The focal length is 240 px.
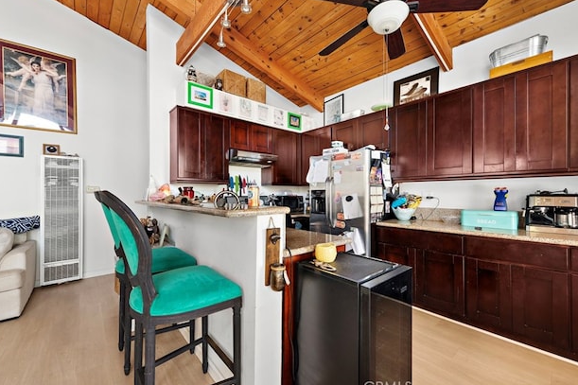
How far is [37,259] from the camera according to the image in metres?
3.00

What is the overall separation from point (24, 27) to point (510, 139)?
5.73m

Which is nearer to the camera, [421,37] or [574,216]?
[574,216]

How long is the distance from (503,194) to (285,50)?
3255 mm

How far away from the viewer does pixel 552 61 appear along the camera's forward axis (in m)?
2.00

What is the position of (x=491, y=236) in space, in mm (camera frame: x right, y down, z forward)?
(1694, 363, 1971)

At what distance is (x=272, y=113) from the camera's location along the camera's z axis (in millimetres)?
3889

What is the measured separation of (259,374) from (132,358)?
118 cm

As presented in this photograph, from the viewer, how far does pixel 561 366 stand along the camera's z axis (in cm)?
163

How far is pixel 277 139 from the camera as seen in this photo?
3.96m

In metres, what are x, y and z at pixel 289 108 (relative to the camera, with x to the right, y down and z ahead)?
(0.02, -1.67, 4.73)

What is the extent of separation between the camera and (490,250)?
198 centimetres

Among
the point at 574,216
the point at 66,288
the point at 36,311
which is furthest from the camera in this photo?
the point at 66,288

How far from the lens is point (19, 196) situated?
3023 millimetres

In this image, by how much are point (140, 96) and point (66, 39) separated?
1.05 metres

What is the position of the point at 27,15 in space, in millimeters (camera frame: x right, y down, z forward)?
(-3359, -2279, 3111)

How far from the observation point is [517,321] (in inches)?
73.7

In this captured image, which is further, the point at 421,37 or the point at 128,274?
the point at 421,37

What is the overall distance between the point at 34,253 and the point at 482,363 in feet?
15.0

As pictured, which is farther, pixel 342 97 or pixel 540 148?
pixel 342 97

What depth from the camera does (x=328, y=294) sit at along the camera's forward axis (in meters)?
1.10

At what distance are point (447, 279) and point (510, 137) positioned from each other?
1.43m

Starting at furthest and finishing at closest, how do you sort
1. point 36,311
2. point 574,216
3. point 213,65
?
point 213,65 > point 36,311 > point 574,216
